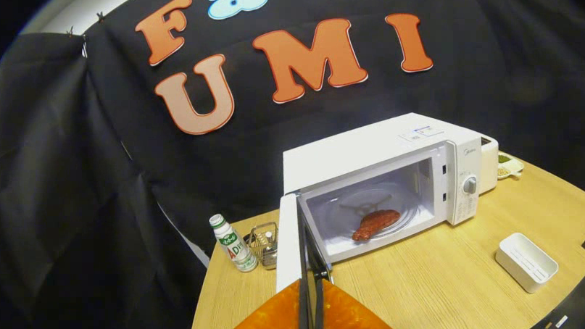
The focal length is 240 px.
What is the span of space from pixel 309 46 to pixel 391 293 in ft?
2.666

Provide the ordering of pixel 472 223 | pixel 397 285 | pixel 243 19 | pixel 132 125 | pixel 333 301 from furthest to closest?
pixel 132 125
pixel 243 19
pixel 472 223
pixel 397 285
pixel 333 301

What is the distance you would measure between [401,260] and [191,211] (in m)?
0.804

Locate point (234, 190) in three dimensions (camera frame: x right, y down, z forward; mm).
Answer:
(-222, 109, 882)

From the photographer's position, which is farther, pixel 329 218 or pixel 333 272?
pixel 329 218

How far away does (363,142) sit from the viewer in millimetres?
506

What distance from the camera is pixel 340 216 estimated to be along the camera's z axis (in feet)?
1.921

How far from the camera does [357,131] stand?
60.6 centimetres

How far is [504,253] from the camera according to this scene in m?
0.277

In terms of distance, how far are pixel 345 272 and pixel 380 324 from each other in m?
0.424

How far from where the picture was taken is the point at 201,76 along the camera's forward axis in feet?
2.373

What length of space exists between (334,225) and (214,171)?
1.683ft

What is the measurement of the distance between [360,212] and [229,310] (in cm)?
42.7

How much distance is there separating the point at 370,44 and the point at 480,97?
55.0cm

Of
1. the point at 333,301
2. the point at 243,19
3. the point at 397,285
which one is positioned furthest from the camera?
the point at 243,19

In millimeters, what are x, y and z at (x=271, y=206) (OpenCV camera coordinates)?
(-83, 184, 906)

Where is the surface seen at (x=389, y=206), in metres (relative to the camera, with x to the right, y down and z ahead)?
(0.247, 0.121, 0.559)

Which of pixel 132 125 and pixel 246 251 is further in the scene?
pixel 132 125

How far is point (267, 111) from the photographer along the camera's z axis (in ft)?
2.544

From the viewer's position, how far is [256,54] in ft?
2.297

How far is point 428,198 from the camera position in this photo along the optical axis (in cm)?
46.9

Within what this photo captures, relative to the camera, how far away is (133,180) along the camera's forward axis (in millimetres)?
760

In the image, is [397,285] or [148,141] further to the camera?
[148,141]
